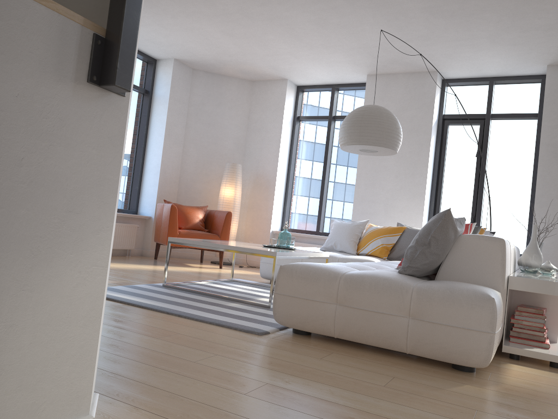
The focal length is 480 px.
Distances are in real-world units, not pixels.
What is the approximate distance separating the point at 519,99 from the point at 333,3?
10.2 ft

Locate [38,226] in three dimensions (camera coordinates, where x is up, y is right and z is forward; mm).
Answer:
(-36, -526, 1059)

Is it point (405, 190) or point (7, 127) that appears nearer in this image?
point (7, 127)

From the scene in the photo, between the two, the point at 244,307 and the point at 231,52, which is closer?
the point at 244,307

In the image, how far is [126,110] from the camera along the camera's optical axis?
125 centimetres

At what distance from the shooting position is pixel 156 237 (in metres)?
6.67

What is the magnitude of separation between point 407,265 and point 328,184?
4.84 m

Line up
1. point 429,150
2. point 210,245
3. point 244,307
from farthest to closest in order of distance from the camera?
point 429,150
point 210,245
point 244,307

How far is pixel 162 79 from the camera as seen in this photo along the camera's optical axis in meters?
7.35

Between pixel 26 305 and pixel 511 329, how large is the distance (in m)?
3.01

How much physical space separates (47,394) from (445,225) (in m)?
2.30

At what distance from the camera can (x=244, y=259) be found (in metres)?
7.70

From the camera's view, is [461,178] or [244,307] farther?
[461,178]

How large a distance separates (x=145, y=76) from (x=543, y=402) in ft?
22.5

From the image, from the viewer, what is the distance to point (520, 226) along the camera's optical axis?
6.34 m

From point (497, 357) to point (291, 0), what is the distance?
3.91 metres

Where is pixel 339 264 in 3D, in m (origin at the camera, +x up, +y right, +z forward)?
(-0.38, 0.42, 3.36)

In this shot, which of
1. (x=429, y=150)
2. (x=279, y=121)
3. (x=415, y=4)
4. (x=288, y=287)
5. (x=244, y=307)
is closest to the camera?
(x=288, y=287)

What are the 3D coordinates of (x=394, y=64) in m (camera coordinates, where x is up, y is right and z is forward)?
(1.95, 1.55, 6.49)

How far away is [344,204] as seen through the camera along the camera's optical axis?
7.51 m

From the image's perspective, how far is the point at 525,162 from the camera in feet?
20.9

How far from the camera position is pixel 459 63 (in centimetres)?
621

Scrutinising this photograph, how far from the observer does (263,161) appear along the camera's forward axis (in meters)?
7.72
